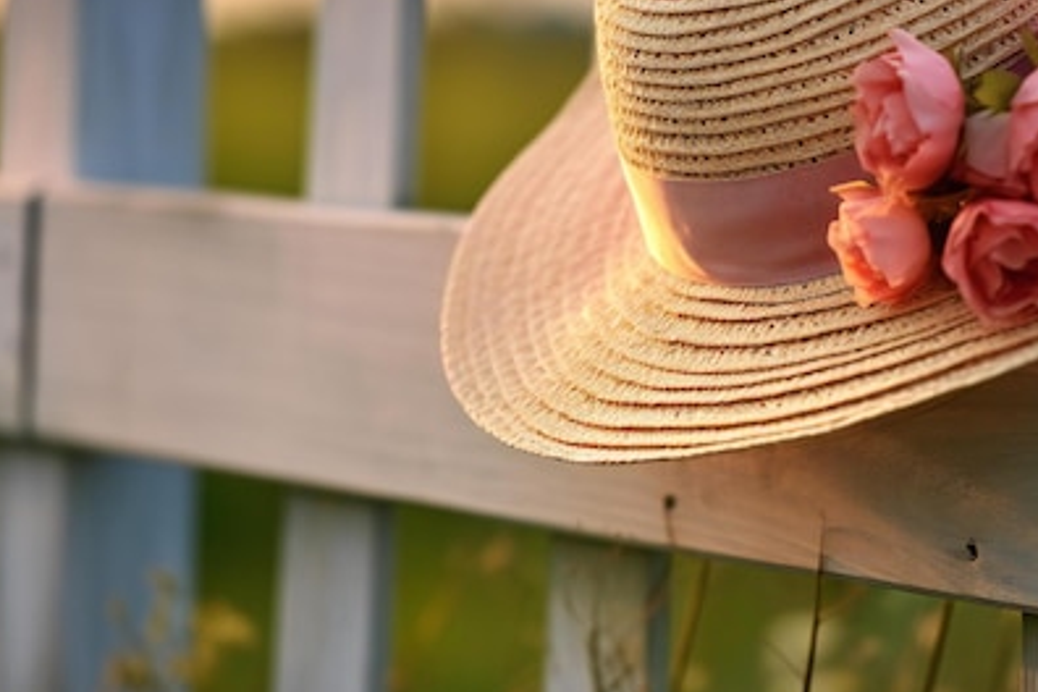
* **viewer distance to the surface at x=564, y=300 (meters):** 1.328
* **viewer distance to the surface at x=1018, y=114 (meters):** 1.095
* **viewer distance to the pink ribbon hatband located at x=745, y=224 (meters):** 1.201
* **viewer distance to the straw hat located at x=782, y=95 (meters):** 1.162
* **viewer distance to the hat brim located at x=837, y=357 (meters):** 1.151
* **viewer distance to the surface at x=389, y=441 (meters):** 1.486
